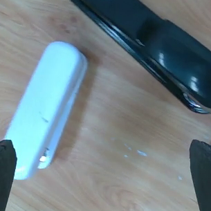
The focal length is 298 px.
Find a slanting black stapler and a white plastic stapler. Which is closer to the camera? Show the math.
Slanting black stapler: at (157, 51), depth ≈ 18.2 cm
White plastic stapler: at (47, 106), depth ≈ 20.8 cm
Comparison: 18.2 < 20.8
Closer: slanting black stapler
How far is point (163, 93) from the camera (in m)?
0.244
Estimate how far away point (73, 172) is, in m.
0.261
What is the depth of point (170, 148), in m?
0.248
